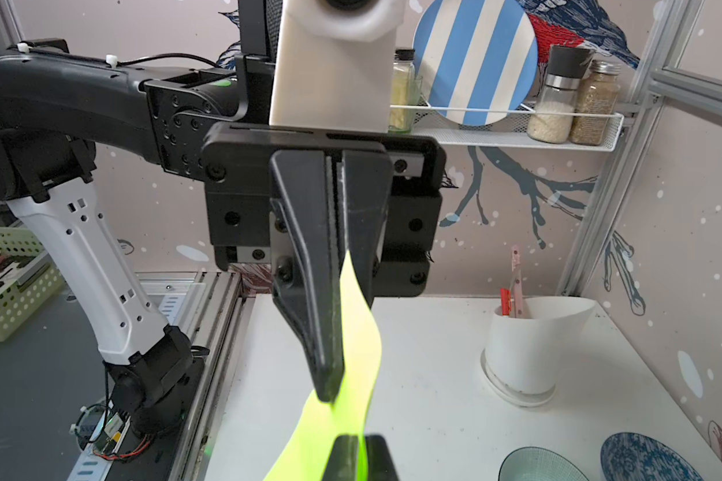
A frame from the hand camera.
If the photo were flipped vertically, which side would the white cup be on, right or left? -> Right
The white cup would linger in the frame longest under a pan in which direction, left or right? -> Right
